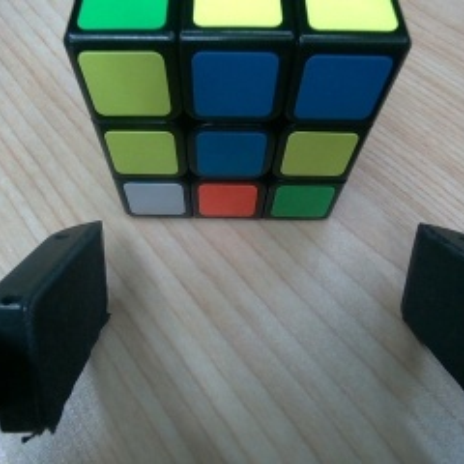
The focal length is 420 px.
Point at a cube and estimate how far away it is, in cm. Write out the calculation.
Location: (236, 107)
Opposite edges: (89, 110), (379, 110)
Apparent span = 379 - 89 = 290 px
Real span ≈ 5.3 cm
Depth = focal length × real span / apparent span = 420 × 5.3 / 290 = 7.7 cm
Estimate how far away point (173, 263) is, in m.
0.108
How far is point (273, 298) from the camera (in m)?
0.104
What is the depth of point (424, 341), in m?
0.086
